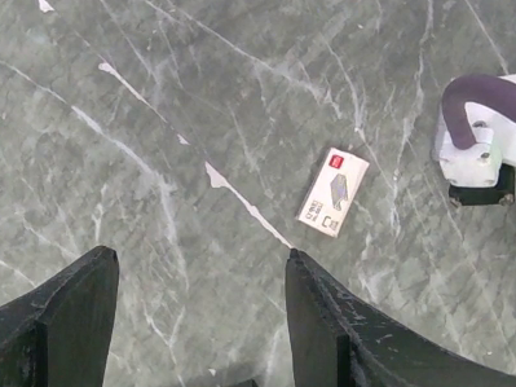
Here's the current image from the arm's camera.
Q1. I'm curious how long the small white staple box is. Reply in plain English.
A1. That's around 5.4 cm.

Q2. Looking at the small white staple box, how wide is it? Reply in plain English.
A2. Roughly 2.7 cm.

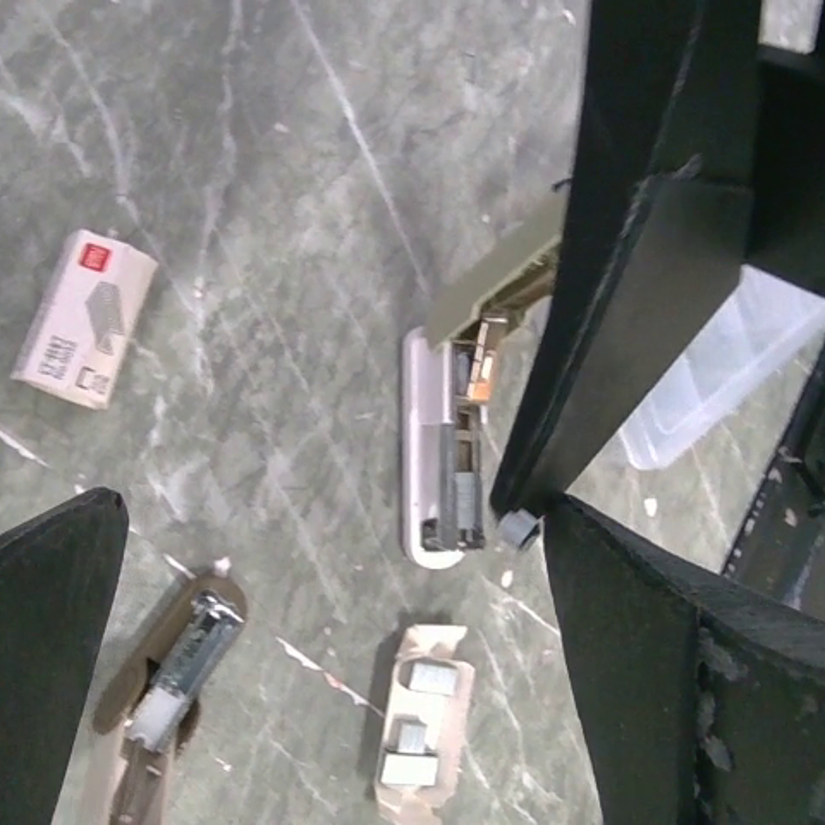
Q3. I'm curious how long the white cardboard staple box is. Reply in plain English.
A3. That's around 5.6 cm.

Q4. Looking at the white cardboard staple box, how wide is it? Reply in plain English.
A4. Roughly 3.0 cm.

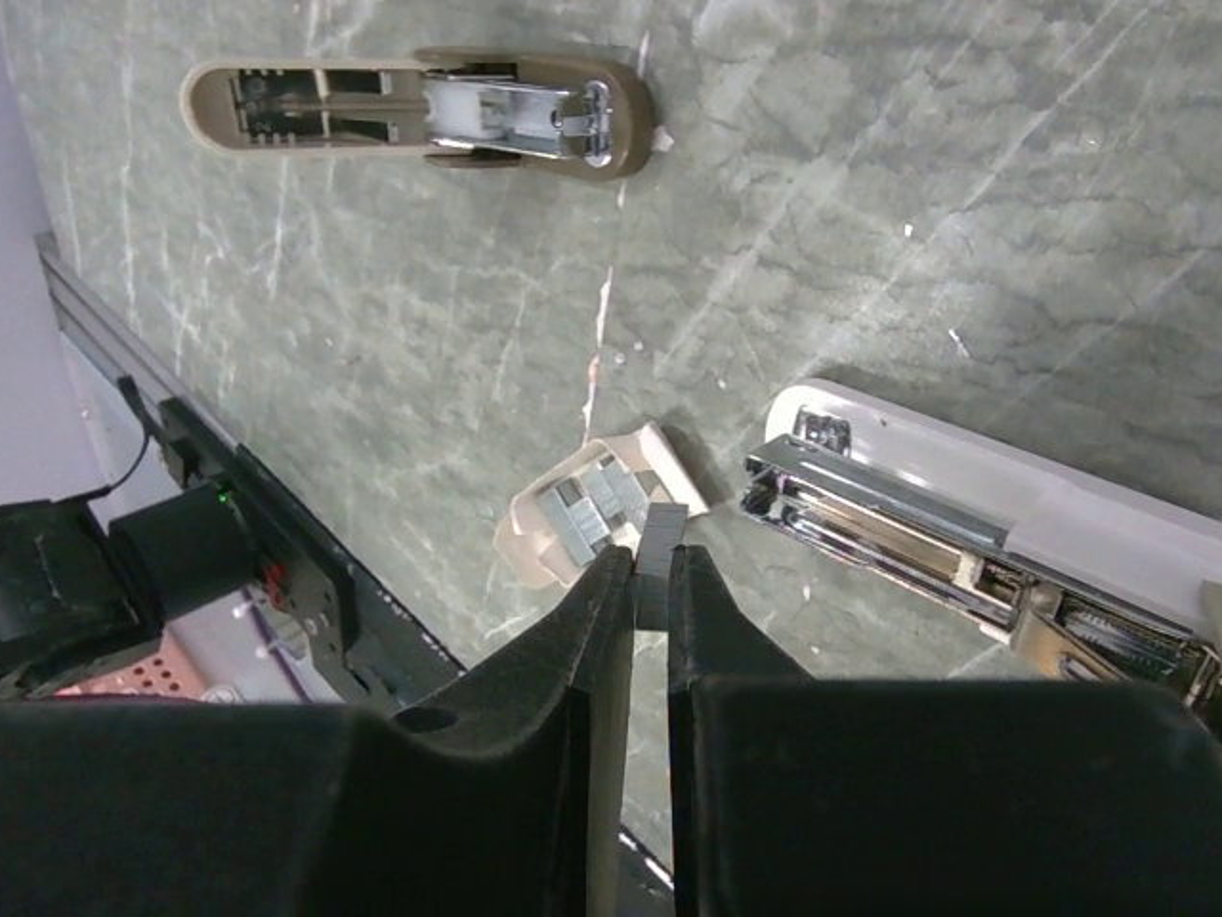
Q5. I'm curious how long the stapler near [474, 106] is. Reply in plain English.
A5. That's around 11.1 cm.

Q6. Looking at the stapler near [474, 106], how wide is it? Reply in plain English.
A6. Roughly 2.4 cm.

